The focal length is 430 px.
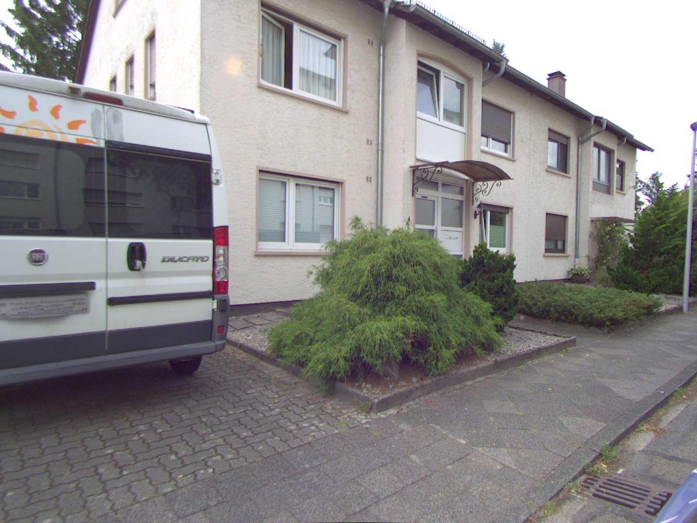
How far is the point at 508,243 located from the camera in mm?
12888

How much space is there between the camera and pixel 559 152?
14992mm

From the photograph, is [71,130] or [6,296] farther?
[71,130]

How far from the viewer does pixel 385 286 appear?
14.7 feet

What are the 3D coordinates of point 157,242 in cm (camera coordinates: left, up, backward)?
(158, 15, -363)

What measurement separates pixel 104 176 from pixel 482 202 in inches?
405

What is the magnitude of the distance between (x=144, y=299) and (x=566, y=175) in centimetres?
1512

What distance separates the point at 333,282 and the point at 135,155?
2332mm

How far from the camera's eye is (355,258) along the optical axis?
4772 millimetres

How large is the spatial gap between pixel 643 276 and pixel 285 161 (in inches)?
401

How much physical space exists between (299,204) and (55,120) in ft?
16.7

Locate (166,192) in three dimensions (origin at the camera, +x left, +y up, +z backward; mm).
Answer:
(1525, 555, -3676)

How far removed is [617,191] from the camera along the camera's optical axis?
1709cm

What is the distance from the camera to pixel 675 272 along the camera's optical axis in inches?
450

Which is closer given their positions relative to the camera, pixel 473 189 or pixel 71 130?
pixel 71 130

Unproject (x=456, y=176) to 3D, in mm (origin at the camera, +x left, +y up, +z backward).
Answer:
(-2522, 1910, -10001)

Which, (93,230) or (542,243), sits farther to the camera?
(542,243)

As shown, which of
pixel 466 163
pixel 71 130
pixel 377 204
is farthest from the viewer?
pixel 466 163

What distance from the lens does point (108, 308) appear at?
3.43m

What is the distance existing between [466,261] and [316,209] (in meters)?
3.24

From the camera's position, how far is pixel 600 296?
7995mm

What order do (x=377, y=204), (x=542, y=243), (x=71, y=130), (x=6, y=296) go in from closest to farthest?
(x=6, y=296) < (x=71, y=130) < (x=377, y=204) < (x=542, y=243)

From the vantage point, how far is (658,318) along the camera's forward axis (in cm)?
907
